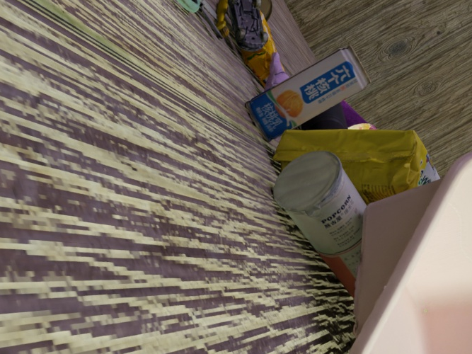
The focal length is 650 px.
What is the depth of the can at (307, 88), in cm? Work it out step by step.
Opposite edges: (250, 116), (355, 55)
True span ~ 13.6 cm
Span in the image = sqrt((355 - 250)**2 + (116 - 55)**2) = 121 px
Depth = focal length * true span / span in the image = 650 * 13.6 / 121 = 73.1 cm
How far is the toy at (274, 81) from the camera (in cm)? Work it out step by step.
Opposite edges: (274, 52), (285, 116)
True span ~ 8.9 cm
Span in the image = sqrt((285 - 274)**2 + (116 - 52)**2) = 65 px
Depth = focal length * true span / span in the image = 650 * 8.9 / 65 = 89.0 cm
